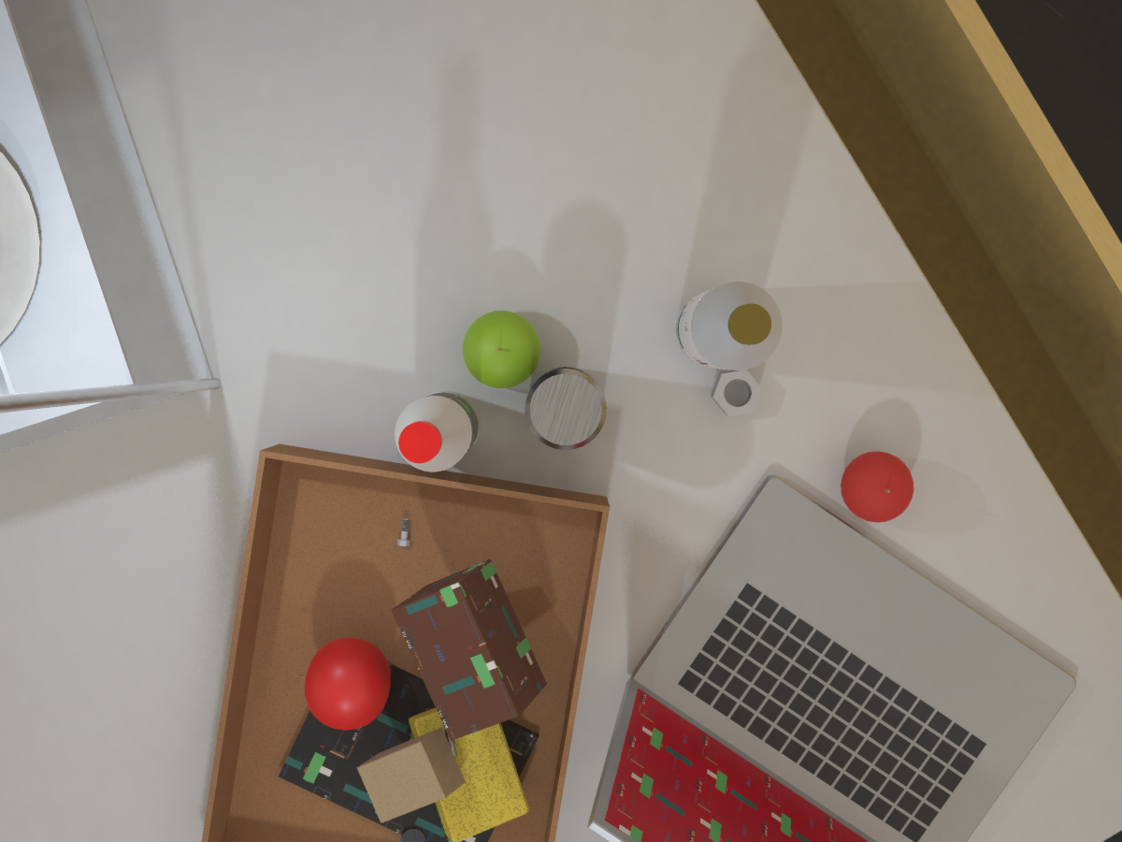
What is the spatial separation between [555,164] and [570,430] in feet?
0.858

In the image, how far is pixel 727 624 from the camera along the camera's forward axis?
1140 mm

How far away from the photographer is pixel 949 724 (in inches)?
45.07

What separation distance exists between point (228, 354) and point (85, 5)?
0.330 meters

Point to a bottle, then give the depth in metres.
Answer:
(437,430), 0.918 metres

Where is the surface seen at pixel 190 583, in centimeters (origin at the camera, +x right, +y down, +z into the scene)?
(-33.8, 14.8, 115.1)

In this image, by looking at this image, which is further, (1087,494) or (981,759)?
(1087,494)

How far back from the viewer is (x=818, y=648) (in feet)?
3.744

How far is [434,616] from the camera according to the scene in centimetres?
102.6

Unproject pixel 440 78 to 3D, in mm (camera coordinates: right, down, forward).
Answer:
(-107, -305, 1126)

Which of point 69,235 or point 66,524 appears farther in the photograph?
point 66,524

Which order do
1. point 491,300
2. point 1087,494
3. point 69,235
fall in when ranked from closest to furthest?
point 69,235 → point 491,300 → point 1087,494

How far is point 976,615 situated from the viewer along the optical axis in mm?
1140

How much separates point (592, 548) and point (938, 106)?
500mm

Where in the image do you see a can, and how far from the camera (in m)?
(566,408), 1.020 m

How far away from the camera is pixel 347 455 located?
44.96 inches

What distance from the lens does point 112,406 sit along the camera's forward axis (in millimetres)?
1136

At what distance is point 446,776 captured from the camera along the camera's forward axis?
41.80 inches

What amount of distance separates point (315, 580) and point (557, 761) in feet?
0.904
